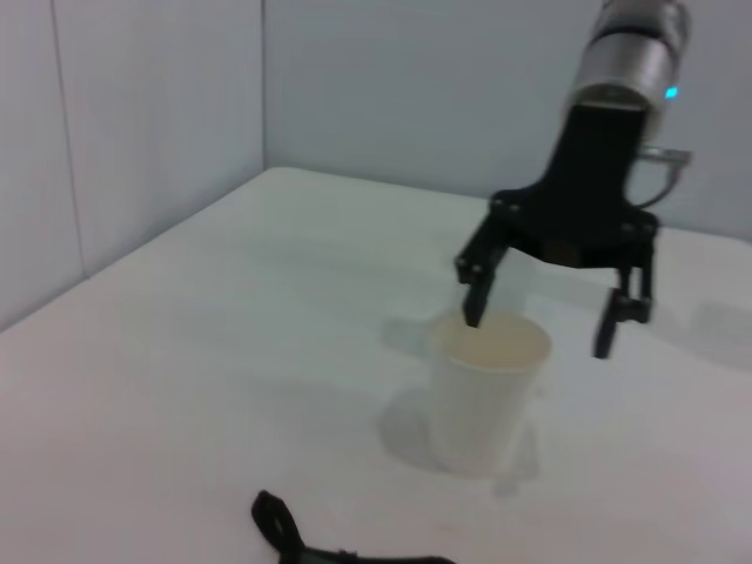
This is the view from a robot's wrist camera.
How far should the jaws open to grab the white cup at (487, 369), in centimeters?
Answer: 5.7 centimeters
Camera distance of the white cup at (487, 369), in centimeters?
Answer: 37.3 centimeters
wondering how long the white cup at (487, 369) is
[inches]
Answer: 3.8 inches
